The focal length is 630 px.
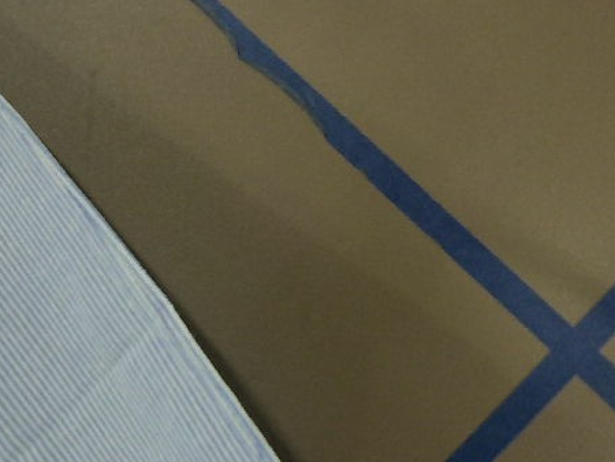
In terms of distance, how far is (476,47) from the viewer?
213 mm

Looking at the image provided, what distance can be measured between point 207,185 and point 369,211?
2.14 inches

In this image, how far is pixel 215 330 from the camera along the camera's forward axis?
20.4 cm

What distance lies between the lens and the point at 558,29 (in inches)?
8.38

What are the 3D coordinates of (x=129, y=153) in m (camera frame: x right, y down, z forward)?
(-0.061, -0.026, 0.211)

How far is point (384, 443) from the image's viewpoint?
0.658 feet

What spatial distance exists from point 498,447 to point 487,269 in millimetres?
55

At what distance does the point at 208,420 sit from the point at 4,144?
4.54 inches

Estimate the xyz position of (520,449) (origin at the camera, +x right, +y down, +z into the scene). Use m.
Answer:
(0.065, 0.067, 0.200)

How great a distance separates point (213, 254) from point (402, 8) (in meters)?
0.104

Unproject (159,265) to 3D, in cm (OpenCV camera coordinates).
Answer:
(-4.9, 1.2, 20.7)

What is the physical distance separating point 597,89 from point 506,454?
4.70 inches

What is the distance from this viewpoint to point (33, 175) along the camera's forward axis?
8.18 inches

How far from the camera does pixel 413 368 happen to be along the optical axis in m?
0.203

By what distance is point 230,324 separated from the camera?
205 millimetres

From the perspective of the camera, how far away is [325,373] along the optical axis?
20.3 centimetres

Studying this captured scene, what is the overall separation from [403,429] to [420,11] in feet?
0.448

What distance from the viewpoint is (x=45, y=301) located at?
0.203 metres
